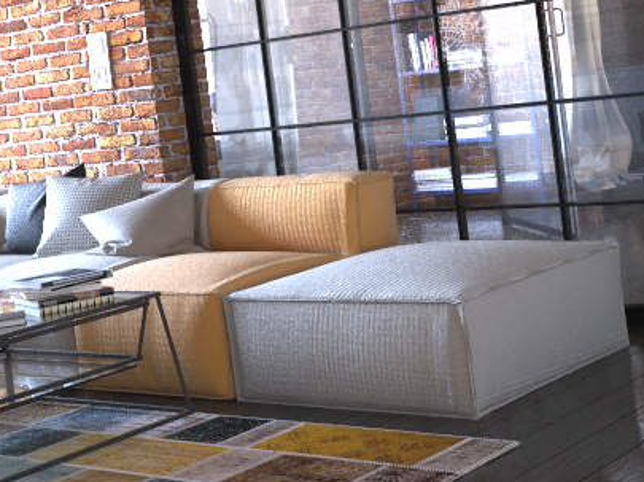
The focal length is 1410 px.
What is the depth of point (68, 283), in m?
4.314
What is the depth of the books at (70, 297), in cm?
431.9
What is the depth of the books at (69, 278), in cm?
432.1
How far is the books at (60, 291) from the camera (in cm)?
434.0
